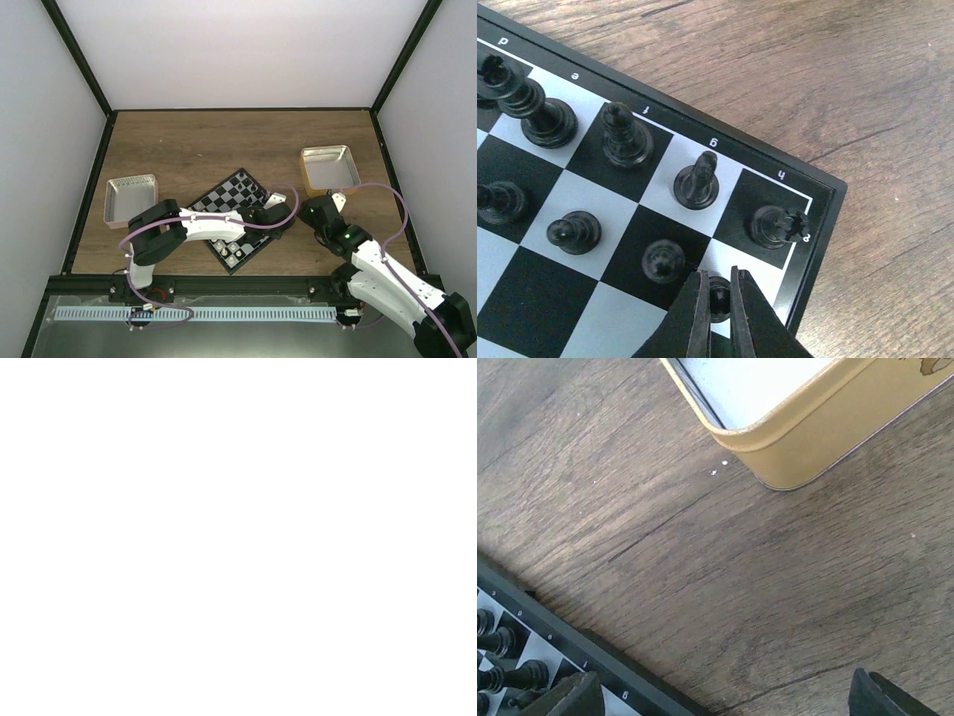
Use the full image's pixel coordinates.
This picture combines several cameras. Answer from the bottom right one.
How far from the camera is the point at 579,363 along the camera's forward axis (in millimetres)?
302

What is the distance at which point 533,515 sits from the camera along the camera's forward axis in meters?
0.28

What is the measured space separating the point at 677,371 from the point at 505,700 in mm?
204

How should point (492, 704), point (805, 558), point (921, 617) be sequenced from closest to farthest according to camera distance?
point (921, 617), point (805, 558), point (492, 704)

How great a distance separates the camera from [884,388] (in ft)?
0.51

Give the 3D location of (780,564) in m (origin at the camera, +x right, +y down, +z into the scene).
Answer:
(0.031, 0.013, 0.187)

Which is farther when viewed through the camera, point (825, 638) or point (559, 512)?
point (559, 512)

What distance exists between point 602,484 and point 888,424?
0.557 ft

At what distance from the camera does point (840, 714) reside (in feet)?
0.52

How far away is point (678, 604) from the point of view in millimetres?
208

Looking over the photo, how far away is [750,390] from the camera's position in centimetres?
21.7

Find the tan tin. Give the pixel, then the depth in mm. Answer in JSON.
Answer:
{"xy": [844, 384], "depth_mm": 144}

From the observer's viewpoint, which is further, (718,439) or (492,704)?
(492,704)

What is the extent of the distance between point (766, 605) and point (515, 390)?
11.33 inches

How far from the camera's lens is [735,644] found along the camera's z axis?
0.19 metres

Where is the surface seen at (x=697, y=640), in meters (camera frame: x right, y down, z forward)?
(-0.009, 0.052, 0.197)

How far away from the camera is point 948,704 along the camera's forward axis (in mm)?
142

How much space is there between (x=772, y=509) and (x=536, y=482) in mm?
187
